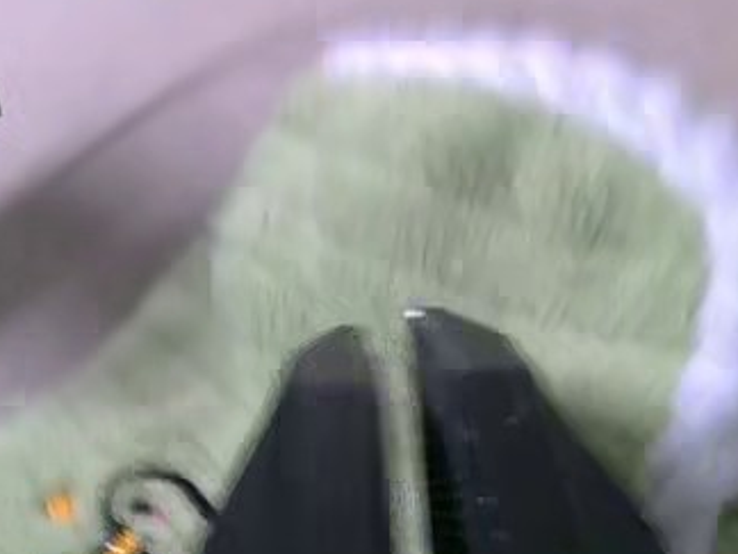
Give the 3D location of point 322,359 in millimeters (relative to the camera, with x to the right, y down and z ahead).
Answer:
(-4, 8, 85)

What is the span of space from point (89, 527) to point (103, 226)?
0.405 feet

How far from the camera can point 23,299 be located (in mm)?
258

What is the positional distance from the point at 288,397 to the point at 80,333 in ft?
0.55

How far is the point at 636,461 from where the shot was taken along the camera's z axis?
0.09 m

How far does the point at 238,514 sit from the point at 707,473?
0.05 metres

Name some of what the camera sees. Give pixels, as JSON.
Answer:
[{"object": "cloth", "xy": [499, 204]}]

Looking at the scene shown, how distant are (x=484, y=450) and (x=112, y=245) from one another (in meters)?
0.21

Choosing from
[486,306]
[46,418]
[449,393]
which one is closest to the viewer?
[449,393]

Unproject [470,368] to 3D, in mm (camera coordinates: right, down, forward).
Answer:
(9, 8, 78)

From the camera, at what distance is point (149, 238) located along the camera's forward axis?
0.25 meters

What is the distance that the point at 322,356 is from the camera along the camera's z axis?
0.277ft

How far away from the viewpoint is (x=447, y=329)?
0.09 metres

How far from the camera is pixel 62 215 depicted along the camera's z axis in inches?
11.13

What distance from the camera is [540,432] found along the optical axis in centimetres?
7.4

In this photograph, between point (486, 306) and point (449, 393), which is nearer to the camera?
point (449, 393)

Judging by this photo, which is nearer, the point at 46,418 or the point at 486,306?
the point at 486,306

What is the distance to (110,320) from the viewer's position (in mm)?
232
